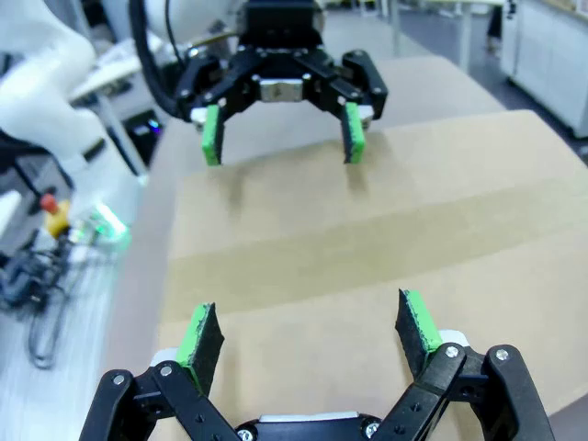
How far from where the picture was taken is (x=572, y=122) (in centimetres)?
157.9

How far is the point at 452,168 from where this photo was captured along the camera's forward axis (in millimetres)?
232

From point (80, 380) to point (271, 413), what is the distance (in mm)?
476

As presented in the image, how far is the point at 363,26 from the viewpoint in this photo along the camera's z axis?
11.087ft

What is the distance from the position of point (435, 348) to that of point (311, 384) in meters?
0.072

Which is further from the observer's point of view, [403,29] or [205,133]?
[403,29]

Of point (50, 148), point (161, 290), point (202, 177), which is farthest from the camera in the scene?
point (50, 148)

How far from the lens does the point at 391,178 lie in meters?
0.234

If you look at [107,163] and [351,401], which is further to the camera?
[107,163]

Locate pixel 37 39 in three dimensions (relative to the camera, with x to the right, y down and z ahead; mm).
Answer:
(-437, -320, 379)

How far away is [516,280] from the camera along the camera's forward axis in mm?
160

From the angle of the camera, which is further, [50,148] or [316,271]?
[50,148]

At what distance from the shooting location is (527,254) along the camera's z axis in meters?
0.169

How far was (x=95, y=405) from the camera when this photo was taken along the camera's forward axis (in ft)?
0.248

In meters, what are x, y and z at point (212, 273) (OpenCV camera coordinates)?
(-0.053, 0.030, 0.212)

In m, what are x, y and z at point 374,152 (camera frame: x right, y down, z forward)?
(0.063, -0.059, 0.258)

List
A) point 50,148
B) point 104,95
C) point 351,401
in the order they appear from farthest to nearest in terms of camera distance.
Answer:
point 104,95 → point 50,148 → point 351,401

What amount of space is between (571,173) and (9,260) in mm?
1013

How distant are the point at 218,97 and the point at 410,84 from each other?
17.96 inches

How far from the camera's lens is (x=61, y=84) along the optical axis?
0.422 metres

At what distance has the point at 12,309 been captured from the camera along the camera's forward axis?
55.5 cm

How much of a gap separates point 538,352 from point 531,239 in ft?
0.257

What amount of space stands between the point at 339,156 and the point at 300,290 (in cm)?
12.1
